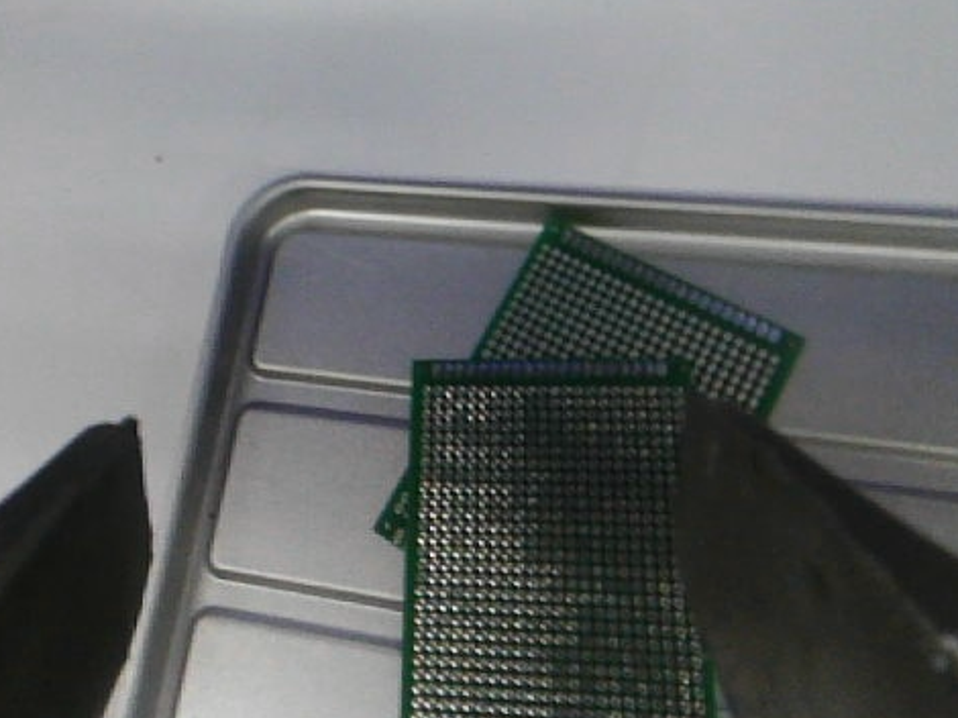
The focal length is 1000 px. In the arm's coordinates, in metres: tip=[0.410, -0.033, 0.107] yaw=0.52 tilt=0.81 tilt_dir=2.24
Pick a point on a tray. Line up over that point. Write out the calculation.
Tray: at (353, 280)
Going straight down, the gripper lands at: (493, 571)
Offset right in the image ~ -0.030 m
Offset up in the image ~ 0.067 m
Image right, in the arm's axes = (cos(yaw), sin(yaw)) = (cos(0.52), sin(0.52)) = (0.868, 0.497)
Image up, in the arm's axes = (-sin(yaw), cos(yaw)) = (-0.497, 0.868)
Move = offset right * image right + offset up * image up = -0.030 * (0.868, 0.497) + 0.067 * (-0.497, 0.868) = (-0.059, 0.043) m
Goal = tip + move = (0.410, -0.033) + (-0.059, 0.043) = (0.351, 0.010) m
Distance to move = sqrt((-0.059)**2 + 0.043**2) = 0.073 m
Lined up before moving (within 0.02 m)? 0.073 >= 0.02, so no
